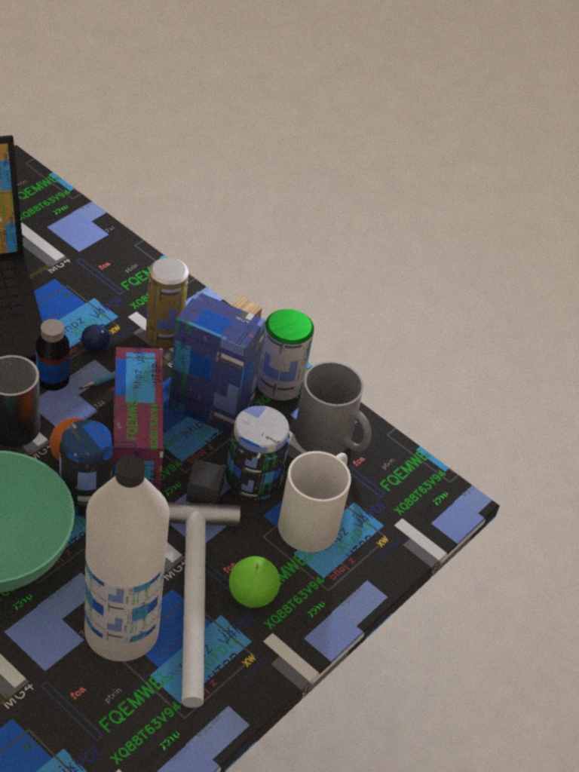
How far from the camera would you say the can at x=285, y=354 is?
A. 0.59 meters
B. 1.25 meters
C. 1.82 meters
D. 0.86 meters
C
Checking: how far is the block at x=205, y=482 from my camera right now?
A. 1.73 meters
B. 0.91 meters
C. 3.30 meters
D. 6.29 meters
A
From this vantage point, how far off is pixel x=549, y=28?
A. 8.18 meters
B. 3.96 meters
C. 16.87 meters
B
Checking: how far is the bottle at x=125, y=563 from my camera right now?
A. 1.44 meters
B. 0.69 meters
A
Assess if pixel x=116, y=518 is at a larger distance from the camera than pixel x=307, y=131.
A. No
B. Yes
A
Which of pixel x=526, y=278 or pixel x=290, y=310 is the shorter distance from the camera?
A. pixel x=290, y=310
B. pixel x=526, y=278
A
